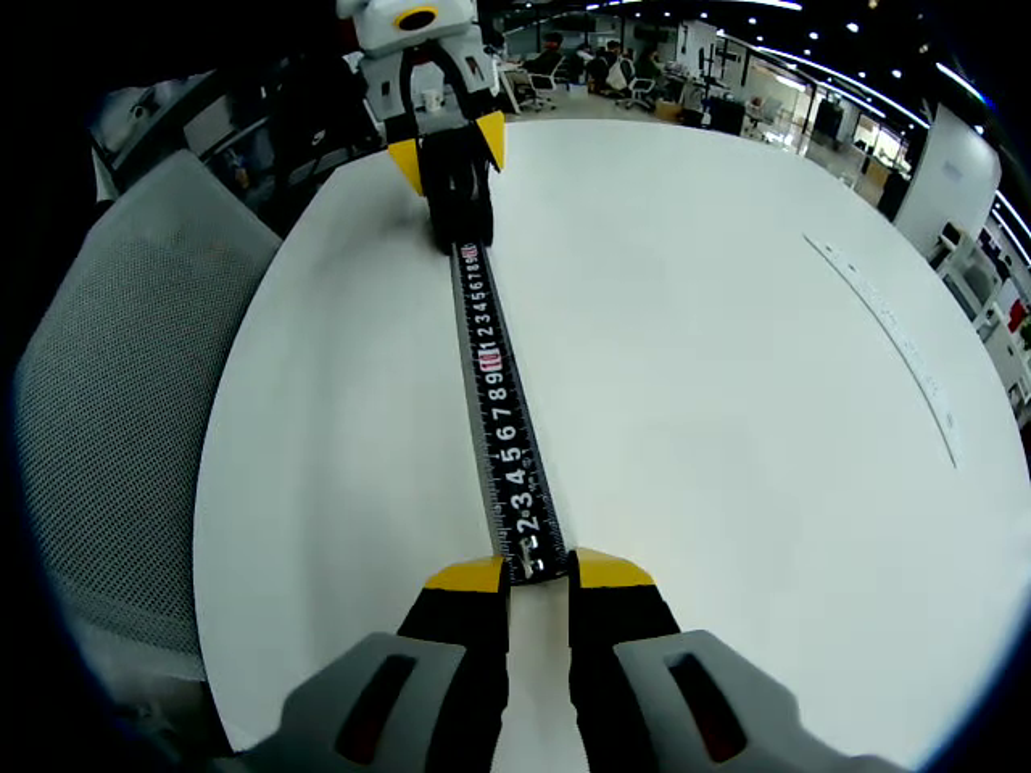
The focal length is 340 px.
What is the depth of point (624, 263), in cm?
22.0
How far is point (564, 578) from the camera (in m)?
0.112
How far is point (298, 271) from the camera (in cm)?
25.0
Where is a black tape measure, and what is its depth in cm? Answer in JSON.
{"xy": [517, 498], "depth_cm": 12.5}
